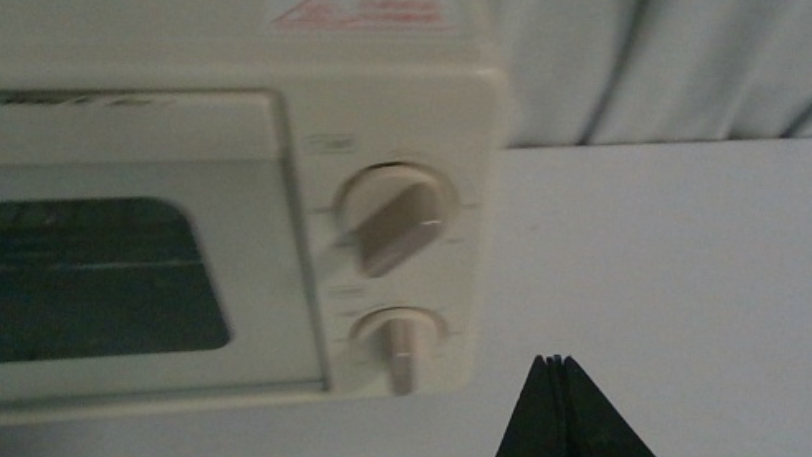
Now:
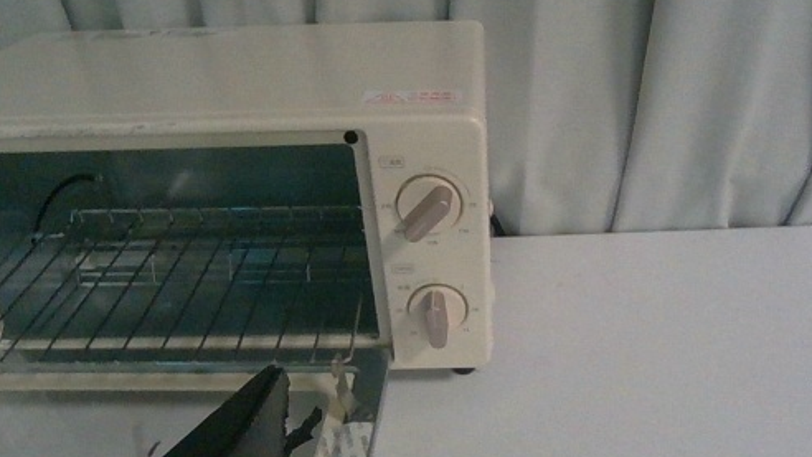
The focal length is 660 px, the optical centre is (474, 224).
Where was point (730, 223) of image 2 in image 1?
[726, 134]
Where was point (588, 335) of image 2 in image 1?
[577, 308]
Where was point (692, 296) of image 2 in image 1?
[695, 243]
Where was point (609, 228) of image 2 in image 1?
[585, 139]
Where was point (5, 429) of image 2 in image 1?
out of view
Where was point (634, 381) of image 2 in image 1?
[643, 379]
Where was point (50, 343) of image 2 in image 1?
out of view
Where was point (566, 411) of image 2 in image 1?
hidden
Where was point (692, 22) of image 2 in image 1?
out of view
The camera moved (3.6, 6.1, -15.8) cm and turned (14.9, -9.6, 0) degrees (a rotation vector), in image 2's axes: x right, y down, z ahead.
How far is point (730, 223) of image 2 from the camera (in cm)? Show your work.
In image 1: (726, 134)
Lens distortion: small
Corrected for the turn = (726, 134) rotated by (-14.9, 9.6, 0) degrees = (863, 307)
Parallax in x = 863 − 730 = 133 px
Pixels from centre = 863 − 474 = 389 px
Depth = (focal length × move right − pixels from centre × move ahead) / parallax = (660 × 3.6 − 389 × (-15.8)) / 133 = (2376 − (-6146.2)) / 133 = 8522.2 / 133 = 64.1 cm
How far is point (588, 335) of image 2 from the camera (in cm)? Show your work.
In image 1: (577, 308)
Lens distortion: small
Corrected for the turn = (577, 308) rotated by (-14.9, 9.6, 0) degrees = (707, 501)
Parallax in y = 501 − 335 = 166 px
Pixels from centre = 501 − 224 = 277 px
Depth = (focal length × move down − pixels from centre × move ahead) / parallax = (660 × 6.1 − 277 × (-15.8)) / 166 = (4026 − (-4376.6)) / 166 = 8402.6 / 166 = 50.6 cm
